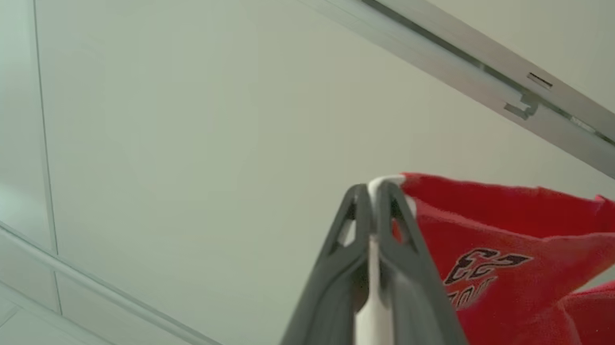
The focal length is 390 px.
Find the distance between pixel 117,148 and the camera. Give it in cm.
72.5cm
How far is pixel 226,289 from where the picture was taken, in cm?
81.1cm
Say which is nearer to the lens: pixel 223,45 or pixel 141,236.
pixel 223,45
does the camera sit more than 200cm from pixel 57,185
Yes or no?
no
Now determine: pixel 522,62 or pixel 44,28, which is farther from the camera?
pixel 44,28
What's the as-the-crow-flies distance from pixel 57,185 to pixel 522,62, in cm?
86.9cm
